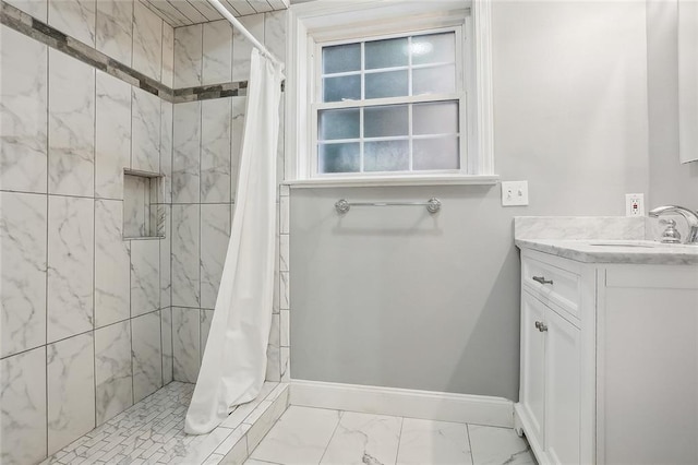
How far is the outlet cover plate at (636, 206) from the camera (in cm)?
150.5
